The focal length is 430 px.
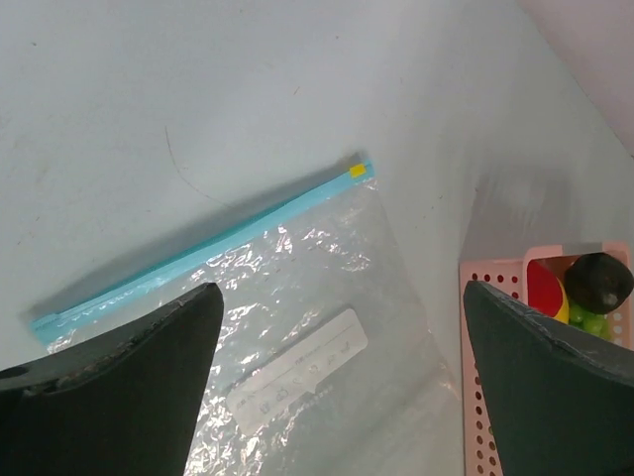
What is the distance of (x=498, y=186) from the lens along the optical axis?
474 mm

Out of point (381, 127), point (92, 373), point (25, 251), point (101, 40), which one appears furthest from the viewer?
point (381, 127)

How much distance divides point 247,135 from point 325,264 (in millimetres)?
119

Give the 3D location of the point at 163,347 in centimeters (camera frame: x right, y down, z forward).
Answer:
(-3.7, 2.6, 10.5)

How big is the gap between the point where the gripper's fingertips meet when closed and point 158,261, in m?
0.179

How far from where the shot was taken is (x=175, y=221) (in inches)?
11.62

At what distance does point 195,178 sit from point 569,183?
497 mm

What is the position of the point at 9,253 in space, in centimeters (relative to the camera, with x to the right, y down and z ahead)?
(-17.2, 0.9, 24.9)

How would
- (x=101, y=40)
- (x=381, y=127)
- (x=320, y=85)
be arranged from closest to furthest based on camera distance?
(x=101, y=40) → (x=320, y=85) → (x=381, y=127)

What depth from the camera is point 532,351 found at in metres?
0.092

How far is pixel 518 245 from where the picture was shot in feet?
1.609

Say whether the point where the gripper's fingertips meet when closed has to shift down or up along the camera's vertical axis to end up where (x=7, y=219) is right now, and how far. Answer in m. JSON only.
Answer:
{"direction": "up", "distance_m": 0.030}

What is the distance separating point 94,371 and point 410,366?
1.179 feet

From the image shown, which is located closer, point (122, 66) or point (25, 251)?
point (25, 251)

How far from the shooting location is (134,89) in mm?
283

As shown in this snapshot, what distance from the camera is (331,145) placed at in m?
0.360

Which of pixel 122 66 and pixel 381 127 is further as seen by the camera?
pixel 381 127

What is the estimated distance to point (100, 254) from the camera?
0.272m

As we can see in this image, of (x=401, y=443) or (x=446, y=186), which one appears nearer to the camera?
(x=401, y=443)

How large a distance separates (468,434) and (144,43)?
1.476 ft

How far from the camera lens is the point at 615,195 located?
0.625 meters

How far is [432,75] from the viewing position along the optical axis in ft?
1.397

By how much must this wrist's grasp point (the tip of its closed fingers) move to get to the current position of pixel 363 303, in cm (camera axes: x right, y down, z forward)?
(3.2, 3.9, 22.4)

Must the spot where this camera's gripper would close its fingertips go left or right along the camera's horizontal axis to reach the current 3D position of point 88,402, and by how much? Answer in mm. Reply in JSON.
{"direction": "left", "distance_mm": 48}

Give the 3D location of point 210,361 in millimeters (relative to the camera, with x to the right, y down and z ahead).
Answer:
(-34, 40, 141)

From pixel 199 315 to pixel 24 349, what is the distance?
184mm

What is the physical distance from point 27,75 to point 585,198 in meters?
0.637
